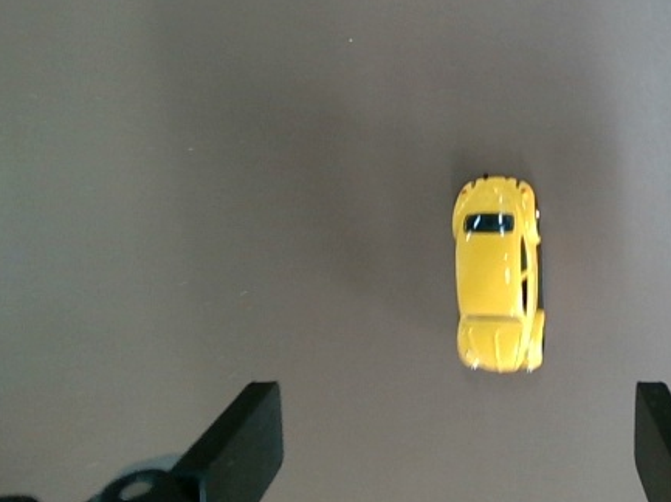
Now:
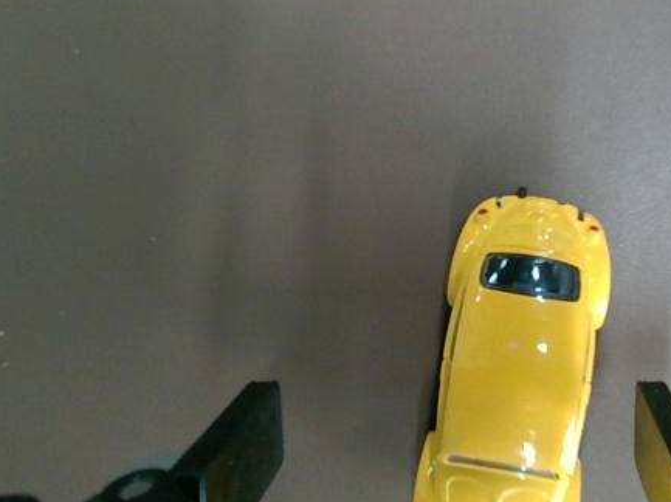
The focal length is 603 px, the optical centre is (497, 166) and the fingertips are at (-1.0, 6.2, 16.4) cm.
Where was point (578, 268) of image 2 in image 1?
[516, 213]
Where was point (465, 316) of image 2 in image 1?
[461, 249]
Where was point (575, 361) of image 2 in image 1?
[516, 261]
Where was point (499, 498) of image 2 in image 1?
[495, 336]
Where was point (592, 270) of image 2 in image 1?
[524, 213]
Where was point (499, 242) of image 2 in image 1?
[473, 207]
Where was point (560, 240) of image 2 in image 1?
[506, 200]
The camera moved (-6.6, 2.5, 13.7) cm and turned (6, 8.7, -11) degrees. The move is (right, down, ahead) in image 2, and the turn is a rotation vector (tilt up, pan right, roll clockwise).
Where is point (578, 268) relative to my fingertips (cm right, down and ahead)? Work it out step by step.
Same point in image 1: (516, 213)
Lens distortion: small
Without the rotation = (516, 213) rotated by (-6, -8.7, 11) degrees = (408, 272)
Parallax in x = 408 - 578 = -170 px
Pixels from centre = 408 - 497 = -89 px
Depth = (focal length * move right - pixels from centre * move ahead) / parallax = (603 * (-6.6) - (-89) * 13.7) / (-170) = (-3979.8 - (-1219.3)) / (-170) = -2760.5 / (-170) = 16.2 cm
Right of the camera = (x - centre x) * depth / focal length = (578 - 497) * 16.2 / 603 = 2.2 cm
Down from the camera = (y - centre y) * depth / focal length = (268 - 166) * 16.2 / 603 = 2.7 cm
Offset = (right, down, depth) - fingertips = (2.2, 2.7, 16.2) - (-1.0, 6.2, 16.4) = (3.2, -3.5, -0.2) cm
Between the fingers? no
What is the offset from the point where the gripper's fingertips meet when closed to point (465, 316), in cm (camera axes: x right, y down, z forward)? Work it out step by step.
Same point in image 1: (461, 249)
Lens distortion: small
Without the rotation = (461, 249) rotated by (-6, -8.7, 11) degrees = (344, 299)
Parallax in x = 344 - 465 = -121 px
Pixels from centre = 344 - 497 = -153 px
Depth = (focal length * move right - pixels from centre * move ahead) / parallax = (603 * (-6.6) - (-153) * 13.7) / (-121) = (-3979.8 - (-2096.1)) / (-121) = -1883.7 / (-121) = 15.6 cm
Right of the camera = (x - centre x) * depth / focal length = (465 - 497) * 15.6 / 603 = -0.8 cm
Down from the camera = (y - centre y) * depth / focal length = (316 - 166) * 15.6 / 603 = 3.9 cm
Offset = (right, down, depth) - fingertips = (-0.8, 3.9, 15.6) - (-1.0, 6.2, 16.4) = (0.2, -2.3, -0.8) cm
Between the fingers? no
